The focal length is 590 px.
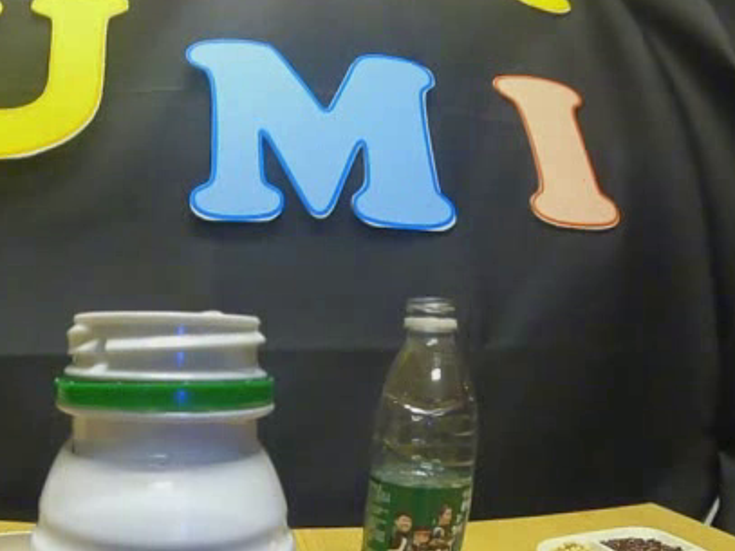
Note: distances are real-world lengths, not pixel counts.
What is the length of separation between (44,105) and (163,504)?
726mm

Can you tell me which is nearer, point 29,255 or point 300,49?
point 29,255

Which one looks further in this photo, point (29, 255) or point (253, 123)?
point (253, 123)

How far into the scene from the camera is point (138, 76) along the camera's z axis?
27.55 inches

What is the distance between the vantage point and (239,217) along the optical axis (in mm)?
714

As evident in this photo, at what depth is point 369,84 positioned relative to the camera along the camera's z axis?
2.753 ft

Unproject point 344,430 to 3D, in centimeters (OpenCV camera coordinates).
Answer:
(-2.5, 22.0, 71.9)

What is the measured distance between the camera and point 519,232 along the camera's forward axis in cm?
89.4

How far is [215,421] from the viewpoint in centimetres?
8.8

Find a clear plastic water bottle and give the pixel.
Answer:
(419, 477)

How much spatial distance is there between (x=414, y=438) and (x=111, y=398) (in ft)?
0.804

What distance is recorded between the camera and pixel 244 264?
0.705 metres

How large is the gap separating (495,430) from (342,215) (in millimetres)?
401

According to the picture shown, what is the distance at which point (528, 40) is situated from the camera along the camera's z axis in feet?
3.315

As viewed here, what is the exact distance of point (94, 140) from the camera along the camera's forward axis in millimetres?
659

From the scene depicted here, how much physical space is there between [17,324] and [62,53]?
0.422m

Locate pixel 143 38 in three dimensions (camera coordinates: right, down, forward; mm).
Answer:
(-262, -387, 715)

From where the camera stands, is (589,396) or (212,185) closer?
(212,185)
